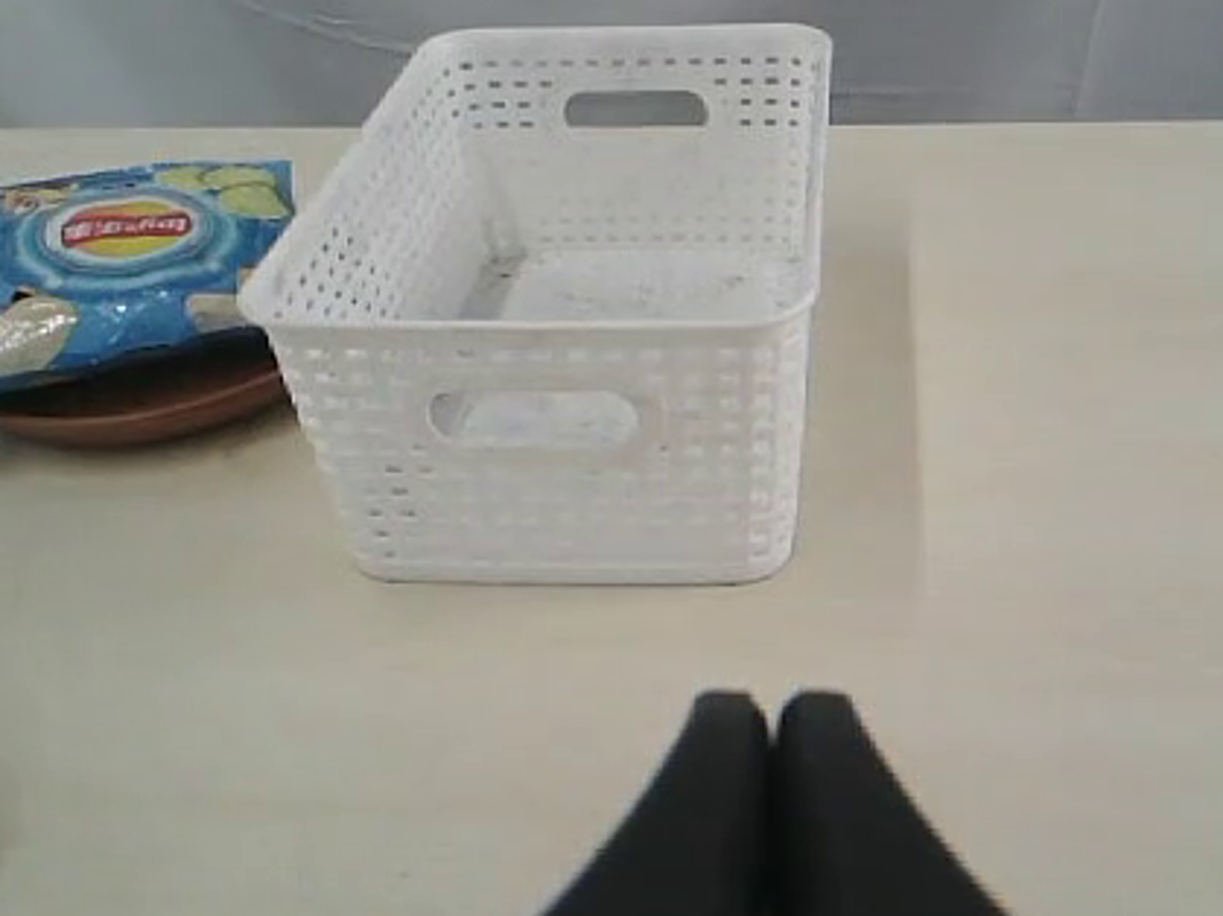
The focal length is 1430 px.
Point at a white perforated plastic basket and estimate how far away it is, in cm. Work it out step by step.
Position in the image: (582, 374)
Edge pixels: (243, 304), (812, 304)
Size in the image = 812 - 243 = 569 px
Physical size ~ 14.2 cm
Distance from the camera = focal length * physical size / size in the image = 1430 * 14.2 / 569 = 35.7 cm
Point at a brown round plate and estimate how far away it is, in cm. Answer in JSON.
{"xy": [188, 392], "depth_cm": 48.2}
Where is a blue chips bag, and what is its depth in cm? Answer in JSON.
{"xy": [89, 272], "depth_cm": 47.9}
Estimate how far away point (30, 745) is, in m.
0.364
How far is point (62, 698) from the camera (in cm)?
37.8
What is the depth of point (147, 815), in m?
0.343
